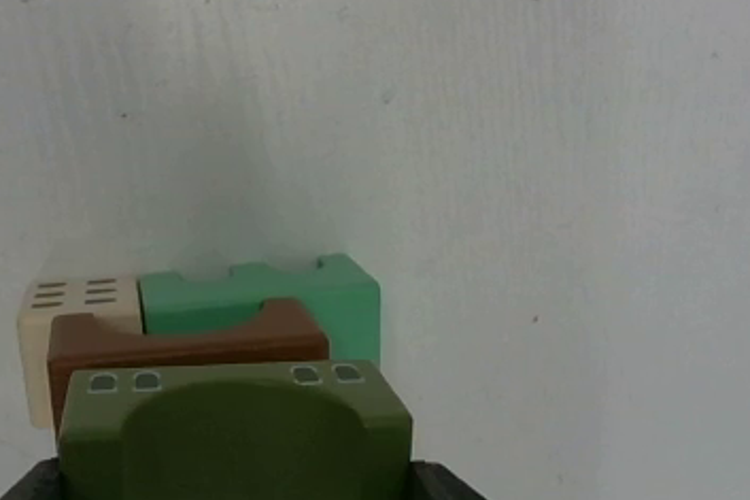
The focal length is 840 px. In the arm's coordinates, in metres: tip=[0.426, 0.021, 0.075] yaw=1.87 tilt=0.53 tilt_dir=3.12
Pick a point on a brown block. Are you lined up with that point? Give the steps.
Brown block: pixel (283, 332)
Spot straight below the gripper: (244, 447)
Error right in the image ≈ 0.013 m
Error up in the image ≈ 0.011 m
Image right, in the arm's axes = (cos(yaw), sin(yaw)) = (cos(1.87), sin(1.87)) = (-0.295, 0.956)
Image up, in the arm's axes = (-sin(yaw), cos(yaw)) = (-0.956, -0.295)
Move = error right × image right + error up × image up = 0.013 × (-0.295, 0.956) + 0.011 × (-0.956, -0.295) = (-0.014, 0.009) m
Target = tip + move = (0.426, 0.021) + (-0.014, 0.009) = (0.412, 0.030) m
Distance to move = √((-0.014)² + 0.009²) = 0.017 m
Lined up (within 0.02 m)? 0.017 < 0.02, so yes
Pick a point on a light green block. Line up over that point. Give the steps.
Light green block: pixel (338, 290)
Spot straight below the gripper: (244, 447)
Error right in the image ≈ 0.033 m
Error up in the image ≈ 0.010 m
Image right, in the arm's axes = (cos(yaw), sin(yaw)) = (cos(1.87), sin(1.87)) = (-0.295, 0.956)
Image up, in the arm's axes = (-sin(yaw), cos(yaw)) = (-0.956, -0.295)
Move = error right × image right + error up × image up = 0.033 × (-0.295, 0.956) + 0.010 × (-0.956, -0.295) = (-0.019, 0.029) m
Target = tip + move = (0.426, 0.021) + (-0.019, 0.029) = (0.407, 0.050) m
Distance to move = √((-0.019)² + 0.029²) = 0.035 m
Lined up already (within 0.02 m)? 0.035 ≥ 0.02, so no
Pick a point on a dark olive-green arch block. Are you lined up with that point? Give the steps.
Dark olive-green arch block: pixel (168, 450)
Spot straight below the gripper: (244, 447)
Error right in the image ≈ -0.015 m
Error up in the image ≈ 0.000 m
Image right, in the arm's axes = (cos(yaw), sin(yaw)) = (cos(1.87), sin(1.87)) = (-0.295, 0.956)
Image up, in the arm's axes = (-sin(yaw), cos(yaw)) = (-0.956, -0.295)
Move = error right × image right + error up × image up = -0.015 × (-0.295, 0.956) + 0.000 × (-0.956, -0.295) = (0.004, -0.014) m
Target = tip + move = (0.426, 0.021) + (0.004, -0.014) = (0.430, 0.007) m
Distance to move = √(0.004² + (-0.014)²) = 0.015 m
Lined up (within 0.02 m)? 0.015 < 0.02, so yes
